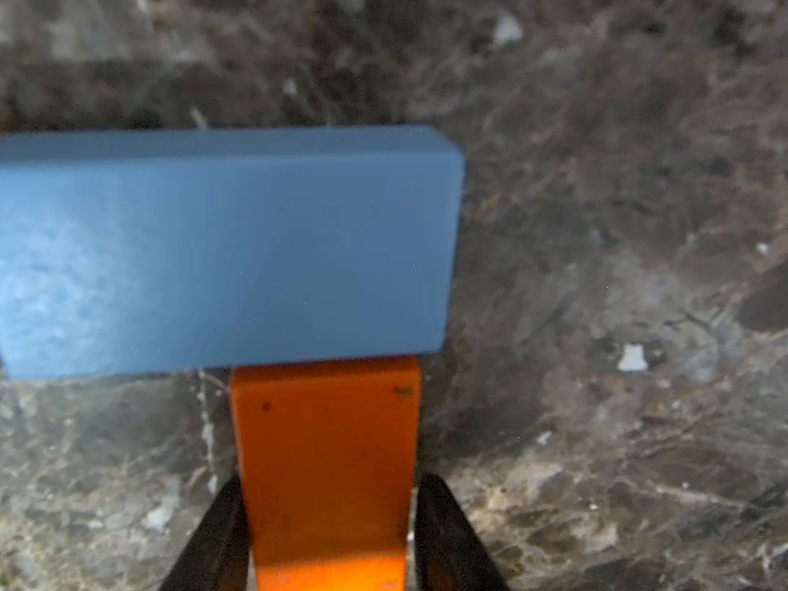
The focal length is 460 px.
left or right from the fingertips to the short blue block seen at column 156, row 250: left
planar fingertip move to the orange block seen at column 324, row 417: left by 1 mm; up by 30 mm
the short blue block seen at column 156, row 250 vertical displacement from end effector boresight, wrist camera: up by 60 mm
